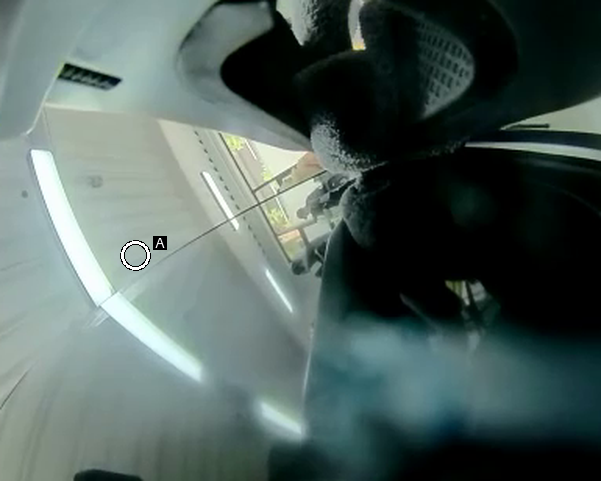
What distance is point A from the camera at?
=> About 2.32 metres.
